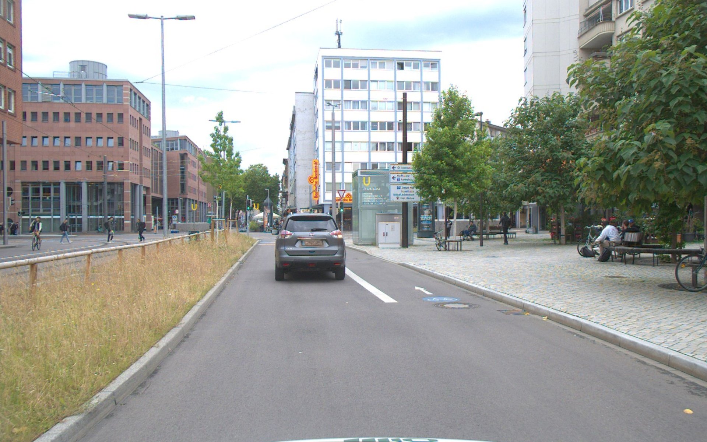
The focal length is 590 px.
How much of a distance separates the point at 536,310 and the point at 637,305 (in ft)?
5.62

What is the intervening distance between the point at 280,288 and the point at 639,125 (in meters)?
8.35

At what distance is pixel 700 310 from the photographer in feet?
31.1

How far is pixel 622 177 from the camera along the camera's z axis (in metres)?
11.0

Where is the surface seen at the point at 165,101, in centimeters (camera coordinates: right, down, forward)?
(-719, -411, 2204)

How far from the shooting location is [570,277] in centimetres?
1508

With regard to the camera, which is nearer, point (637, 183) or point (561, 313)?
point (561, 313)

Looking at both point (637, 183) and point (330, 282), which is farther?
point (330, 282)

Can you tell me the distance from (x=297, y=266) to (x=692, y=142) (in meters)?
8.61

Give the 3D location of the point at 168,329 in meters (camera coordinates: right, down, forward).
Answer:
(-2.43, 1.36, 7.58)

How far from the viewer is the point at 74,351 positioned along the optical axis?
19.7ft

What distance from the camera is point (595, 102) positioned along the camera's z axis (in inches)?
501

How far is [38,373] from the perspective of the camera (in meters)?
5.07

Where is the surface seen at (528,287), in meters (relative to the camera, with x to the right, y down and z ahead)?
(3.58, 1.42, 12.61)

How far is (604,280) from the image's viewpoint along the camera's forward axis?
46.2ft

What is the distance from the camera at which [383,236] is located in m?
32.3

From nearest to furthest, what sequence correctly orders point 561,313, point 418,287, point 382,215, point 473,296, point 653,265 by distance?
point 561,313
point 473,296
point 418,287
point 653,265
point 382,215

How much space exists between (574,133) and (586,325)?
965 inches

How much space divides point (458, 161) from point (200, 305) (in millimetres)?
19900

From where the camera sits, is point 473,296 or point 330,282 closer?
point 473,296

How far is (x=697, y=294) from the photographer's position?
11.2 meters

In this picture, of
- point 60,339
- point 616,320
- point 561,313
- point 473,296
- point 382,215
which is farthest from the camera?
point 382,215

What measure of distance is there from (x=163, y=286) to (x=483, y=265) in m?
11.6
